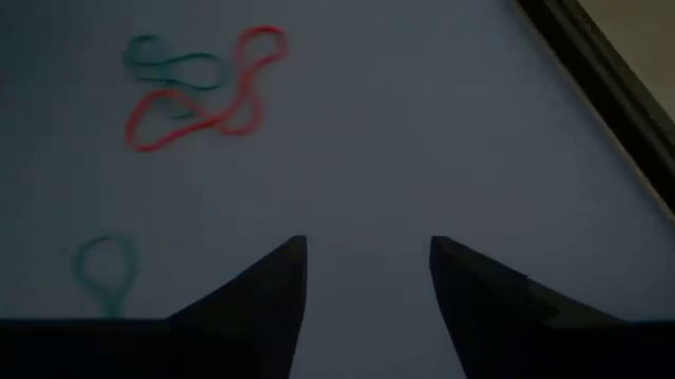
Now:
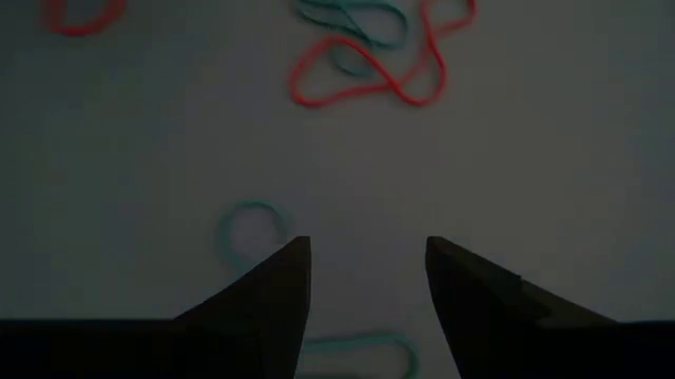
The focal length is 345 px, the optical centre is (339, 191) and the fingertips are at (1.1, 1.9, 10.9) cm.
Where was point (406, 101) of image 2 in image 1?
[226, 133]
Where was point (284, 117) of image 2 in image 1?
[123, 162]
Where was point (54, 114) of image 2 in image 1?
out of view
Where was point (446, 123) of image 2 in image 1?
[264, 146]
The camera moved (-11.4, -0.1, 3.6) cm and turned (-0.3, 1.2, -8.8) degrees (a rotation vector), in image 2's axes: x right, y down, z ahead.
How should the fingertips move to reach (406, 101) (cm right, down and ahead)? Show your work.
Match in image 1: (226, 133)
Lens distortion: small
With the camera's turn undone = (226, 133) rotated by (0.3, -1.2, 8.8) degrees = (228, 113)
Disparity in x = 228 - 406 = -178 px
Pixels from centre = 228 - 339 = -111 px
Depth = (focal length * move right - pixels from centre * move ahead) / disparity = (345 * (-11.4) - (-111) * 3.6) / (-178) = (-3933 - (-399.6)) / (-178) = -3533.4 / (-178) = 19.9 cm
Right of the camera = (x - centre x) * depth / focal length = (406 - 339) * 19.9 / 345 = 3.9 cm
Down from the camera = (y - centre y) * depth / focal length = (101 - 191) * 19.9 / 345 = -5.2 cm
Offset = (right, down, depth) - fingertips = (3.9, -5.2, 19.9) - (1.1, 1.9, 10.9) = (2.8, -7.1, 9.0) cm
Would the fingertips close on that exact spot? no
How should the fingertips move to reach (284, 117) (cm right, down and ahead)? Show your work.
Match in image 1: (123, 162)
Lens distortion: small
With the camera's turn undone = (123, 162) rotated by (0.3, -1.2, 8.8) degrees = (120, 126)
Disparity in x = 120 - 284 = -164 px
Pixels from centre = 120 - 339 = -219 px
Depth = (focal length * move right - pixels from centre * move ahead) / disparity = (345 * (-11.4) - (-219) * 3.6) / (-164) = (-3933 - (-788.4)) / (-164) = -3144.6 / (-164) = 19.2 cm
Right of the camera = (x - centre x) * depth / focal length = (284 - 339) * 19.2 / 345 = -3.1 cm
Down from the camera = (y - centre y) * depth / focal length = (117 - 191) * 19.2 / 345 = -4.1 cm
Offset = (right, down, depth) - fingertips = (-3.1, -4.1, 19.2) - (1.1, 1.9, 10.9) = (-4.2, -6.0, 8.3) cm
Would the fingertips close on that exact spot? no
